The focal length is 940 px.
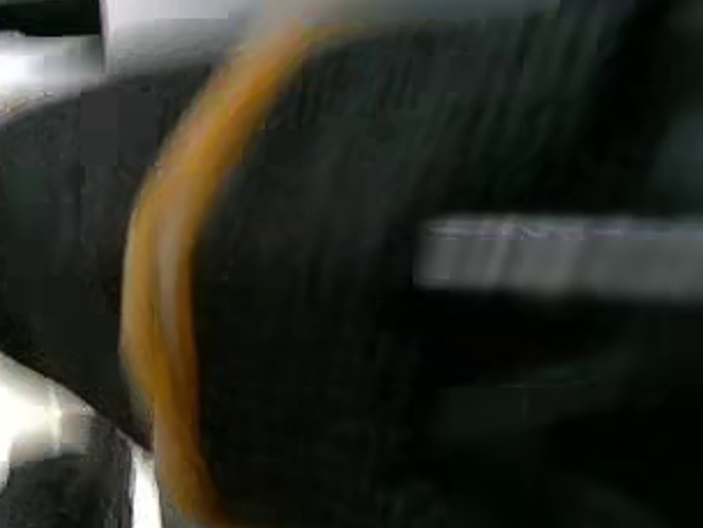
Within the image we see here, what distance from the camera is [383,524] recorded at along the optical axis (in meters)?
0.060

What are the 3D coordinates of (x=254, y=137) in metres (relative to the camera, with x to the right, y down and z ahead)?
(-0.006, -0.008, 0.058)

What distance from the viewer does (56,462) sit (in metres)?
0.087

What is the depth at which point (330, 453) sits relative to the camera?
58mm

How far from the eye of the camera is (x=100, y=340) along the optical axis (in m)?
0.063

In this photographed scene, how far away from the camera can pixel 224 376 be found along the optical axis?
0.191ft

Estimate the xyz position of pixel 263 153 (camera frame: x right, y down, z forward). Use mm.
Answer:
(-5, -7, 57)

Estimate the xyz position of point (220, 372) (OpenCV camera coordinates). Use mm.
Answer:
(-8, 7, 58)

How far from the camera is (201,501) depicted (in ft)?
0.210

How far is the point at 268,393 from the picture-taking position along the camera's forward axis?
0.190 ft

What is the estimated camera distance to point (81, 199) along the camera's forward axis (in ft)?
0.203

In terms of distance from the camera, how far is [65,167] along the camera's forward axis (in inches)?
2.48
